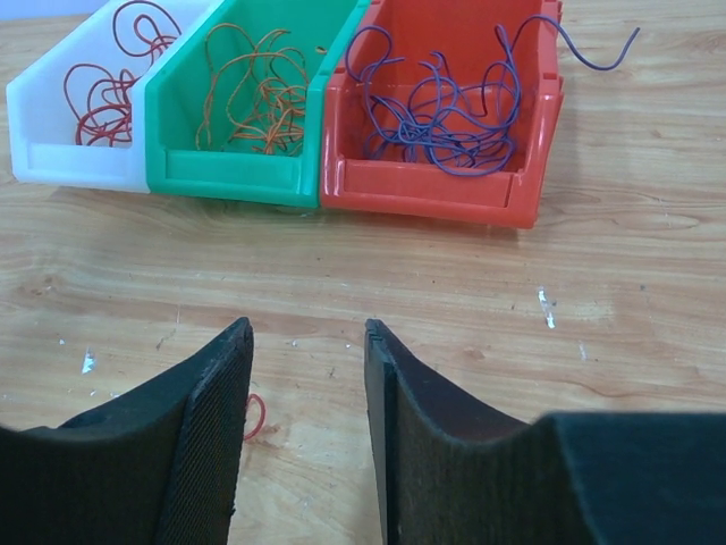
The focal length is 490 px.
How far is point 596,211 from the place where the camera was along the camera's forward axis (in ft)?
0.979

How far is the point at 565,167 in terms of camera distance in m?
0.325

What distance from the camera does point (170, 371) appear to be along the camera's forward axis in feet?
0.320

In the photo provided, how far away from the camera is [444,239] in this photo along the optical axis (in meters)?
0.298

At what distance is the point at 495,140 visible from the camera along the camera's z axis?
0.996ft

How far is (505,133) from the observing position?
1.015ft

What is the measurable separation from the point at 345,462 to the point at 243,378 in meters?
0.112

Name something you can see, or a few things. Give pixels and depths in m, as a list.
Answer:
- white bin [68, 159]: 0.329 m
- green bin [227, 169]: 0.298 m
- red bin [420, 193]: 0.271 m

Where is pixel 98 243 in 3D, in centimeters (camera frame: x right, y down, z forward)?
(-18.6, -2.0, 32.9)

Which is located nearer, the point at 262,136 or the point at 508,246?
the point at 508,246

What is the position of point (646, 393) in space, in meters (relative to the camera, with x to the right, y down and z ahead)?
(0.127, 0.054, 0.227)

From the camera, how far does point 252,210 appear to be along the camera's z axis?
0.332 metres

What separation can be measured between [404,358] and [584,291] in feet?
0.617

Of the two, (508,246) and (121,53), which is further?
(121,53)

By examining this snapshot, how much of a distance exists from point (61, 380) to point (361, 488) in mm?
178

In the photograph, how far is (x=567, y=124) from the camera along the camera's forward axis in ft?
1.156

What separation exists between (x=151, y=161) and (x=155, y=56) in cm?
16.6

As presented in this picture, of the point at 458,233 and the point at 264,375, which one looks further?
the point at 458,233
